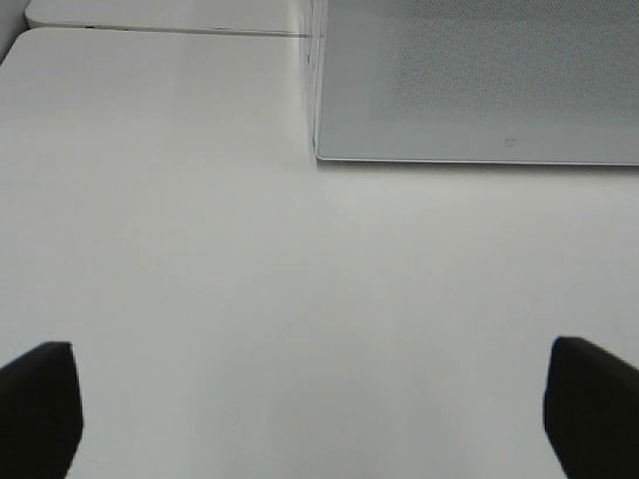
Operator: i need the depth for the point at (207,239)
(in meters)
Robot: 0.477 meters
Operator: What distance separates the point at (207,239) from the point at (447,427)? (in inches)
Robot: 9.2 inches
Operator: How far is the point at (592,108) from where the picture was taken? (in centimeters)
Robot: 49.0 centimeters
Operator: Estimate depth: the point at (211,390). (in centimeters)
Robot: 39.3 centimeters
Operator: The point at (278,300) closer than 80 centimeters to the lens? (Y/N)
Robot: Y
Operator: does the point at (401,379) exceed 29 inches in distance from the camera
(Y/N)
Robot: N
